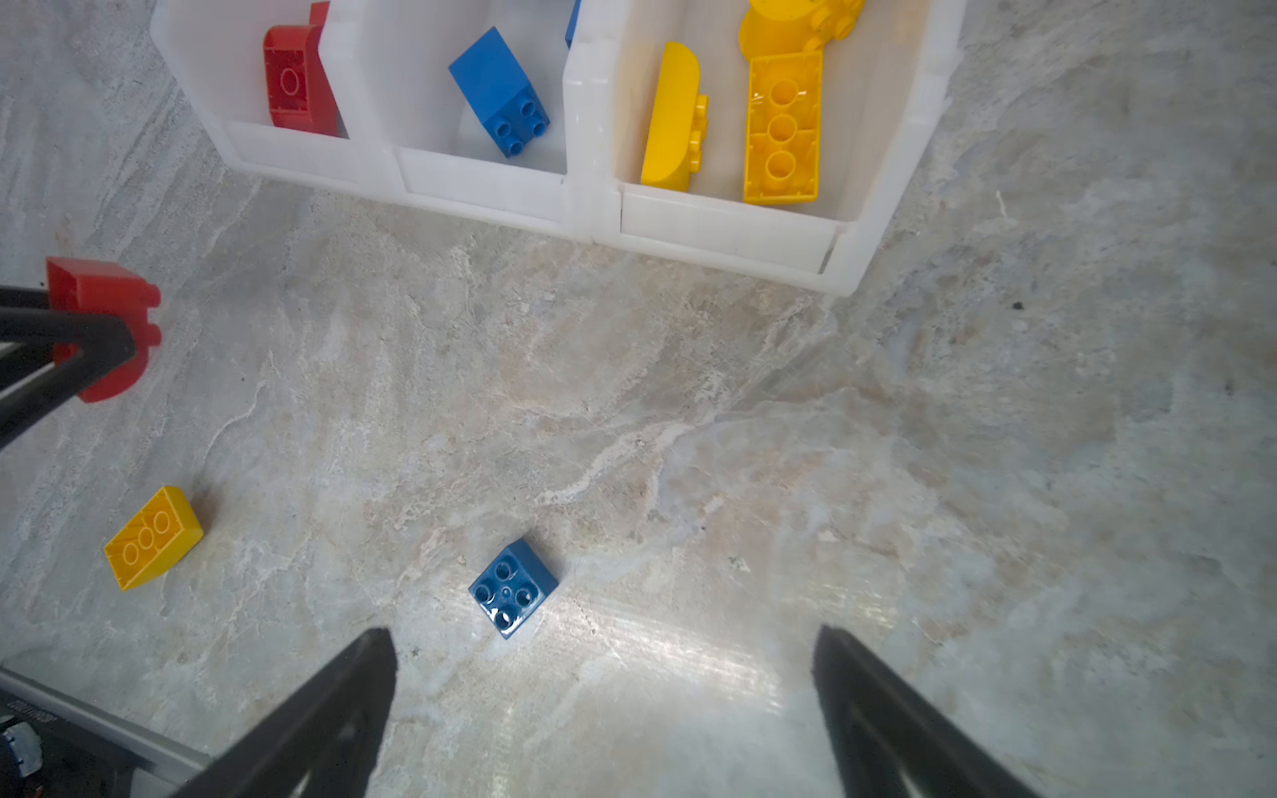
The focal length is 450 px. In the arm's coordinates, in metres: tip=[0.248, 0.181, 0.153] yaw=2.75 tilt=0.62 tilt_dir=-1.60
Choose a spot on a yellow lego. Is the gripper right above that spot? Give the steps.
Yellow lego: pixel (161, 533)
Spot straight below the gripper: (668, 532)
Offset right in the picture ≈ -0.319 m
Offset up in the picture ≈ -0.008 m
Picture right, in the arm's axes = (cos(yaw), sin(yaw)) = (cos(2.75), sin(2.75)) = (-0.924, 0.382)
Picture up, in the arm's axes = (-sin(yaw), cos(yaw)) = (-0.382, -0.924)
Move = offset right * picture right + offset up * picture up = -0.319 * (-0.924, 0.382) + (-0.008) * (-0.382, -0.924) = (0.298, -0.114) m
Target = tip + move = (0.248, 0.181) + (0.298, -0.114) = (0.546, 0.067) m
Distance to move = sqrt(0.298^2 + (-0.114)^2) = 0.319 m
Lined up (within 0.02 m)? 0.319 >= 0.02, so no
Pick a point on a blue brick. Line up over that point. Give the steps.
Blue brick: pixel (489, 76)
Spot straight below the gripper: (668, 532)
Offset right in the picture ≈ -0.082 m
Offset up in the picture ≈ 0.219 m
Picture right, in the arm's axes = (cos(yaw), sin(yaw)) = (cos(2.75), sin(2.75)) = (-0.924, 0.382)
Picture up, in the arm's axes = (-sin(yaw), cos(yaw)) = (-0.382, -0.924)
Move = offset right * picture right + offset up * picture up = -0.082 * (-0.924, 0.382) + 0.219 * (-0.382, -0.924) = (-0.008, -0.234) m
Target = tip + move = (0.248, 0.181) + (-0.008, -0.234) = (0.240, -0.053) m
Distance to move = sqrt((-0.008)^2 + (-0.234)^2) = 0.234 m
Lined up before moving (within 0.02 m)? 0.234 >= 0.02, so no
